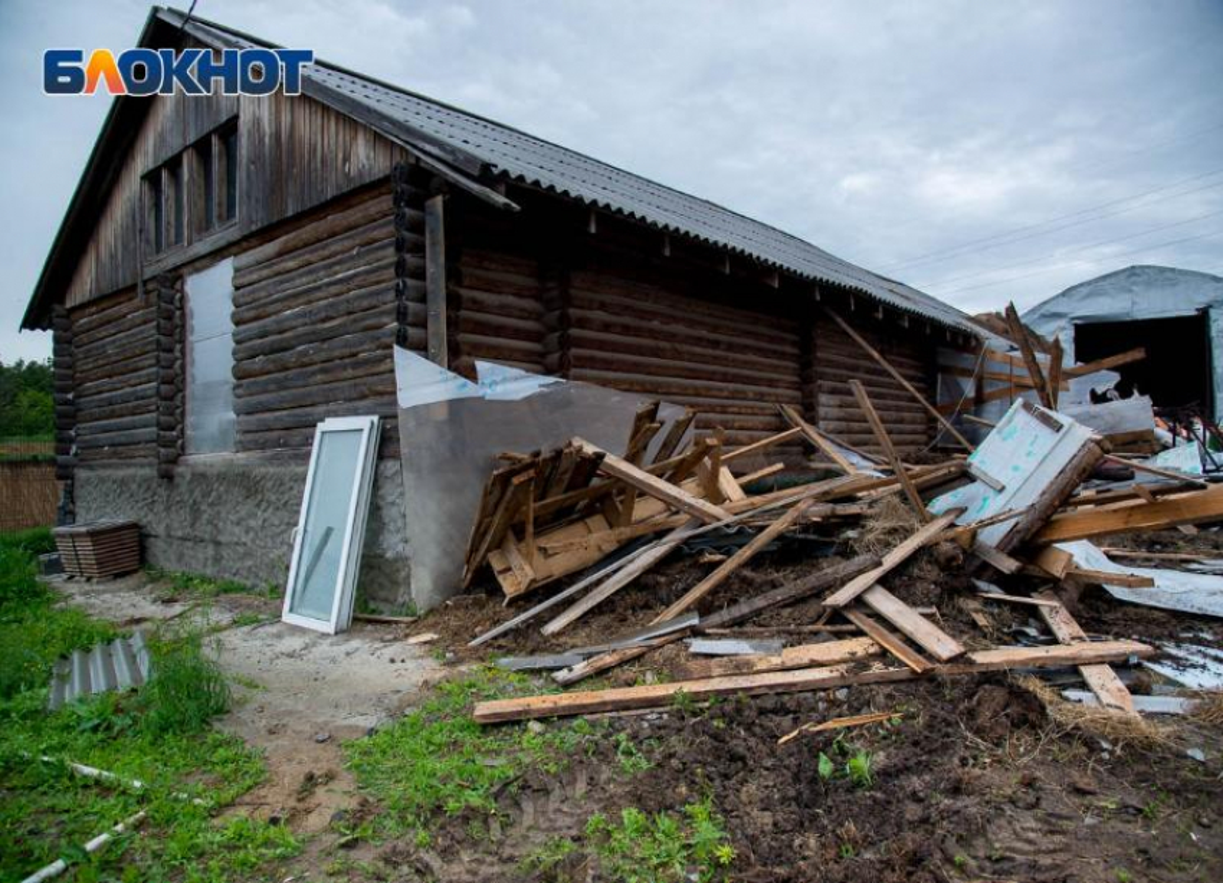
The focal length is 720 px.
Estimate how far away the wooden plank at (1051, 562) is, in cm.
511.7
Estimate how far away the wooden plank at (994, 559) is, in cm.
518.0
